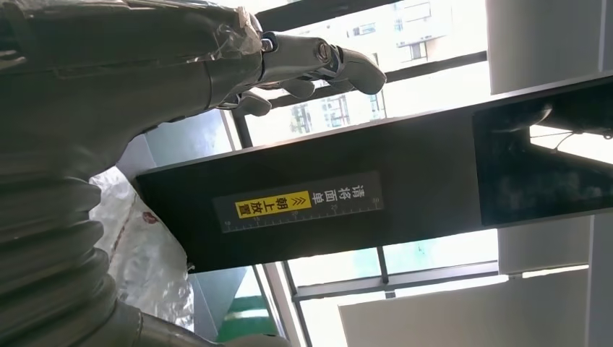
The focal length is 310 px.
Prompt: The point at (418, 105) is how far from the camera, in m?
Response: 1.529 metres

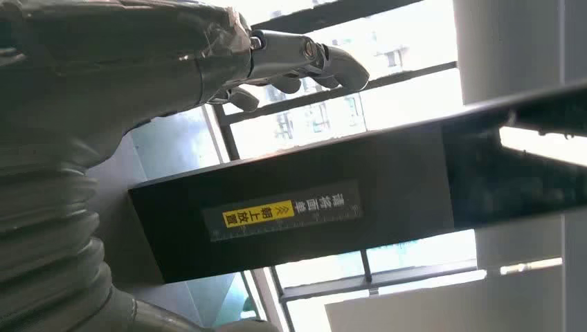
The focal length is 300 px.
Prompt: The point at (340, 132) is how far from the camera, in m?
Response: 1.614 metres

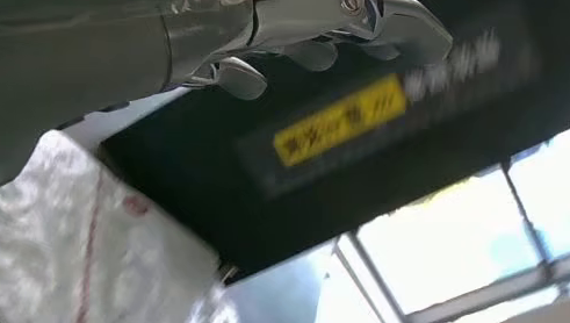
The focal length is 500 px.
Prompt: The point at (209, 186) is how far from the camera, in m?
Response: 0.367 metres

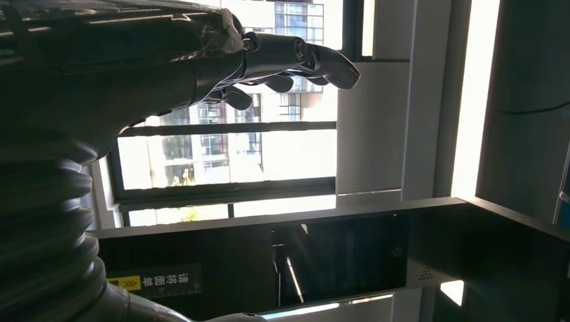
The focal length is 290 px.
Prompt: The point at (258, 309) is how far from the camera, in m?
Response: 0.419 metres

